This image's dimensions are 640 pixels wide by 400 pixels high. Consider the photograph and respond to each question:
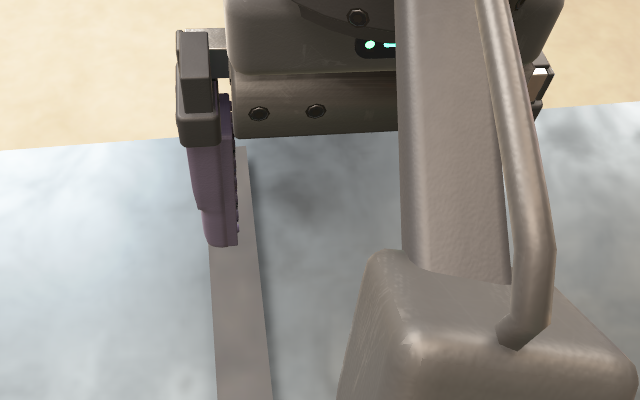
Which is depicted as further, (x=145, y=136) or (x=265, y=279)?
(x=145, y=136)

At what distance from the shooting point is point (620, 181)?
43.1 cm

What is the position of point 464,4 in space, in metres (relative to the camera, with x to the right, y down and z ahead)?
(0.019, -0.026, 0.078)

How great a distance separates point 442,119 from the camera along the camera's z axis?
0.072 meters

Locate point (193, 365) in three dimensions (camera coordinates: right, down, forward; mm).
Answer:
(-73, 96, 342)

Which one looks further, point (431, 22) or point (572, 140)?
point (572, 140)

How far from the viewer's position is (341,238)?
39.2 cm

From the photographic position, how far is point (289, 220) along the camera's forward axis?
39.6 cm

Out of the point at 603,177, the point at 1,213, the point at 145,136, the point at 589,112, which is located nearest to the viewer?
the point at 1,213

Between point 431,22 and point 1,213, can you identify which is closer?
point 431,22

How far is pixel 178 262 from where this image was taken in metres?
0.375

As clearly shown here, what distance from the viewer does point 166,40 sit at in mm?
1623

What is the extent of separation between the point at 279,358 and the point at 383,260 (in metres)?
0.294

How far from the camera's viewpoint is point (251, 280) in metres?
0.361

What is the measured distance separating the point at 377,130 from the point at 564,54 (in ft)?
5.730

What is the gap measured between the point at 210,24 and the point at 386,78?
5.373 ft

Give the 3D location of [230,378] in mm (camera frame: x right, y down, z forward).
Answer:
(-50, 100, 330)

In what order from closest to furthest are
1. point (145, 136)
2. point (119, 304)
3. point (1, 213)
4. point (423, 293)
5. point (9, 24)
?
1. point (423, 293)
2. point (119, 304)
3. point (1, 213)
4. point (145, 136)
5. point (9, 24)

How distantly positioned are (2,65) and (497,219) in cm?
173.1

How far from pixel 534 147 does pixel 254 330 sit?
1.015ft

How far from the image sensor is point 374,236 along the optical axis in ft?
1.294

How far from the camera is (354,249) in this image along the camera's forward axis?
38.8 centimetres
